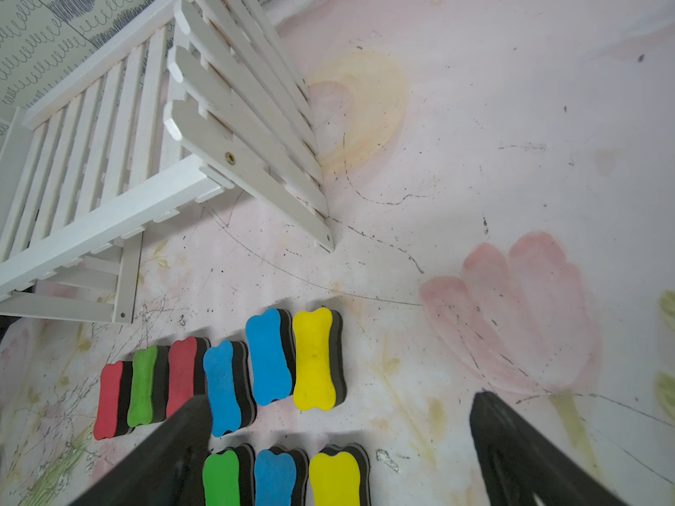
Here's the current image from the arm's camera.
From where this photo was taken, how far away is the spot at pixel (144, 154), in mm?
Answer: 196
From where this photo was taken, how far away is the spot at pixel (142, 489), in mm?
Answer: 65
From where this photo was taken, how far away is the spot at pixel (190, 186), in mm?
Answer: 150
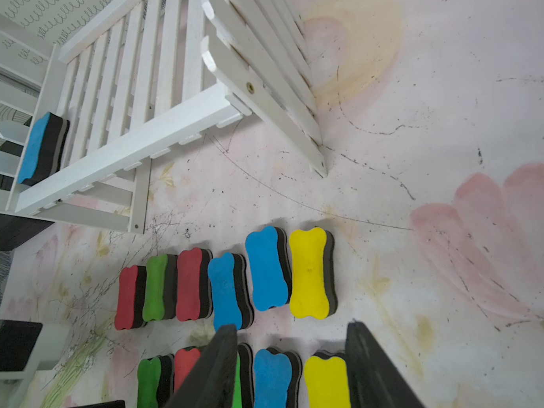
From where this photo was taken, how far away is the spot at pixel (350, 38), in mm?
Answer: 289
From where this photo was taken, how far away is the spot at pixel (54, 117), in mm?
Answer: 283
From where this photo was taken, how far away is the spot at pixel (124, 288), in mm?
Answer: 367
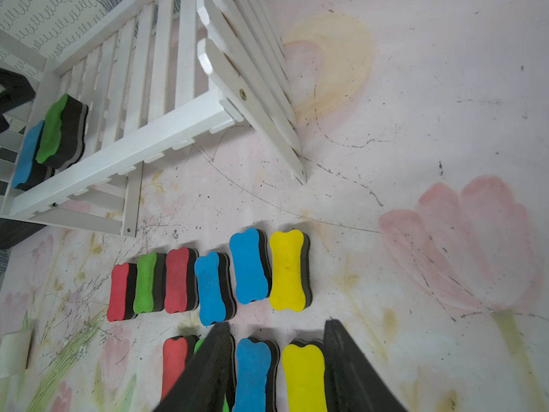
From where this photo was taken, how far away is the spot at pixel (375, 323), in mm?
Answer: 202
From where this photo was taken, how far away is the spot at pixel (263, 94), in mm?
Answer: 174
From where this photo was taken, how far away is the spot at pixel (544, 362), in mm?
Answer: 156
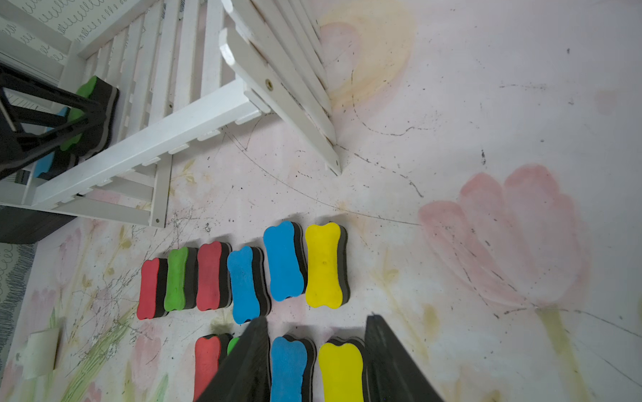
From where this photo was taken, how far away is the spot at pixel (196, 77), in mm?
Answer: 185
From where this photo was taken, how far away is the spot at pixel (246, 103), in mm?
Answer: 140
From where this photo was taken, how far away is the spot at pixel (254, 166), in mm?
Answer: 317
